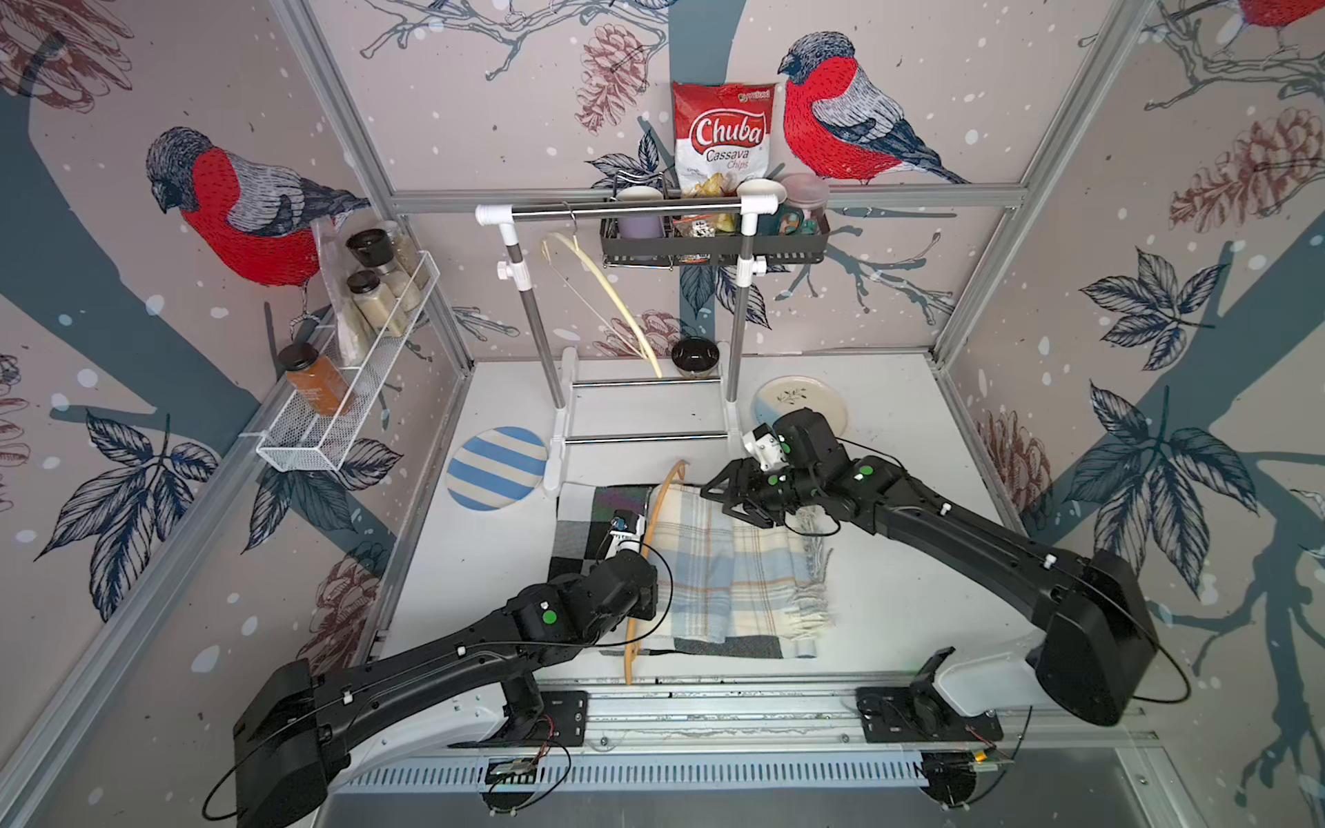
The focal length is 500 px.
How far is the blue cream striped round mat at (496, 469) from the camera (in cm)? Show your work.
Opposite edges: (444, 469), (548, 469)
Real size ≈ 21.4 cm
Apparent size = 548 - 444 = 104 px
Depth = focal length × real size / apparent size = 500 × 21.4 / 104 = 102.9 cm
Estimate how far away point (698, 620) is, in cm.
78.3
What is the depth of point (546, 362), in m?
0.96
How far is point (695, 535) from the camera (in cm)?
87.5
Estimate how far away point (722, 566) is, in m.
0.85
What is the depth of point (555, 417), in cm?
107.9
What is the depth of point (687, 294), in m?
1.18
